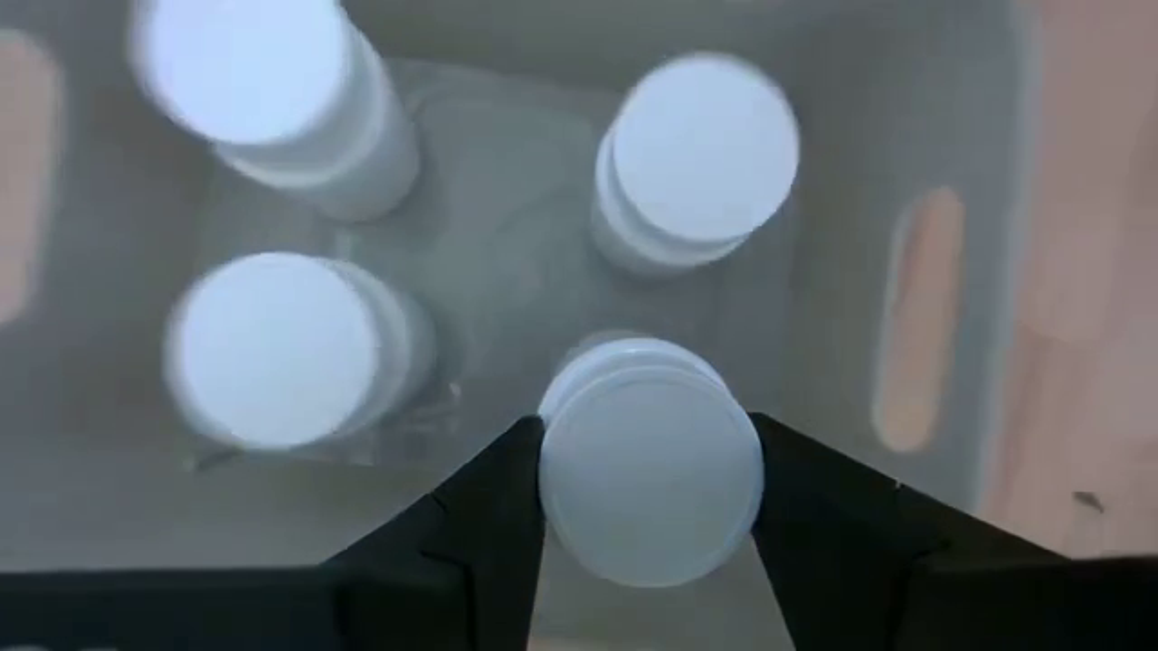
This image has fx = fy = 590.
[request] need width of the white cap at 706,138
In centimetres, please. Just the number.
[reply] 3.6
